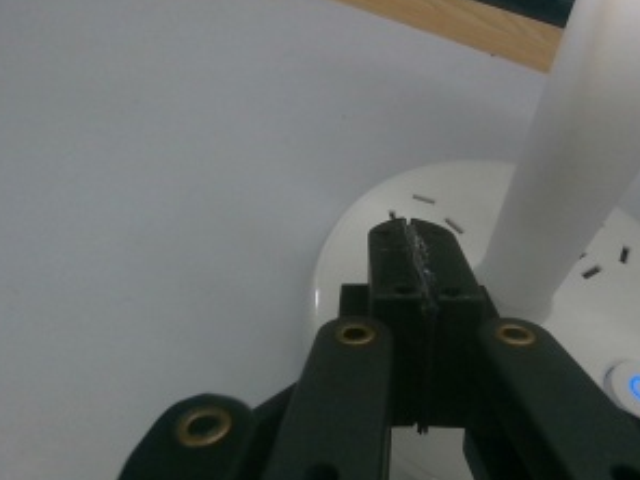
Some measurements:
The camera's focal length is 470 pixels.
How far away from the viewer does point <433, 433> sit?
roughly 10.0 cm
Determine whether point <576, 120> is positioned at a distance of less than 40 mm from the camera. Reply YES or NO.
NO
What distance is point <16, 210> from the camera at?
roughly 19.8 cm
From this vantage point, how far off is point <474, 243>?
roughly 14.3 cm
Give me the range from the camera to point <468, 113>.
roughly 22.9 cm
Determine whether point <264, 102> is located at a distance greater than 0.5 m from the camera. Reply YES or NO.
NO
